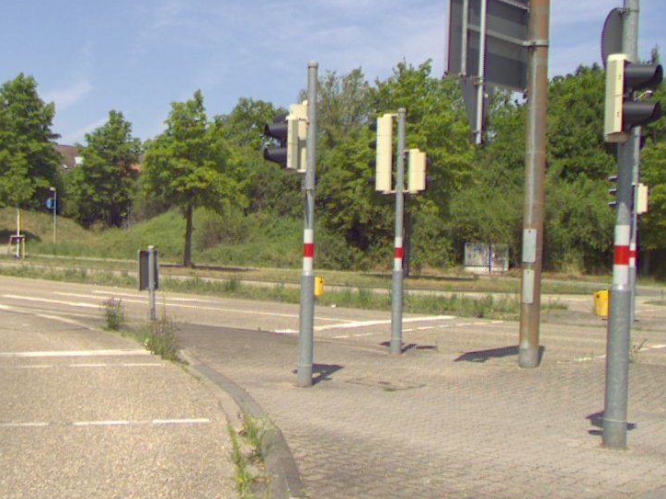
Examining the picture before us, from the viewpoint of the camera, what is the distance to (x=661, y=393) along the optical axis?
10.3 meters

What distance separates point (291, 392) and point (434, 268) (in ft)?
124

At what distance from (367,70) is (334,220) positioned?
1491 centimetres

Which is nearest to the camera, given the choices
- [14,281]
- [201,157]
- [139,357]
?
[139,357]

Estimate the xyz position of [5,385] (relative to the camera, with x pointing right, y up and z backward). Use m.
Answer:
(-3.65, -1.48, -9.75)

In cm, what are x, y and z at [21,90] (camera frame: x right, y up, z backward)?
(-2432, 1218, -6900)

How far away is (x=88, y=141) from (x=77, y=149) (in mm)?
1160

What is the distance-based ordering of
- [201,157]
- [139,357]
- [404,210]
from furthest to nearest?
[404,210], [201,157], [139,357]

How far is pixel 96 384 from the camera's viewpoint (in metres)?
10.1

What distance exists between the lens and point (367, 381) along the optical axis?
1075 cm

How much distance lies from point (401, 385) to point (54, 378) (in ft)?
13.1

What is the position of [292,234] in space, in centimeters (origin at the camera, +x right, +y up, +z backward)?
(-235, 82, -5200)

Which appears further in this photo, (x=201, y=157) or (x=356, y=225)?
(x=356, y=225)

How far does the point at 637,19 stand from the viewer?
25.5 ft

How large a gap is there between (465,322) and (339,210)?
28818mm

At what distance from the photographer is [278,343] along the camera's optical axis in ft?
48.0

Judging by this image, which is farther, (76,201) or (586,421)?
(76,201)

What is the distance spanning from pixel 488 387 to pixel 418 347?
14.1 feet

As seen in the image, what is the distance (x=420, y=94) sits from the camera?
4167cm

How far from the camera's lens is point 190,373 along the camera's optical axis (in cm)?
1114

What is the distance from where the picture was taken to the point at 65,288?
27.1 metres

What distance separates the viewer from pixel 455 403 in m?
9.42

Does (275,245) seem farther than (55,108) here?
No
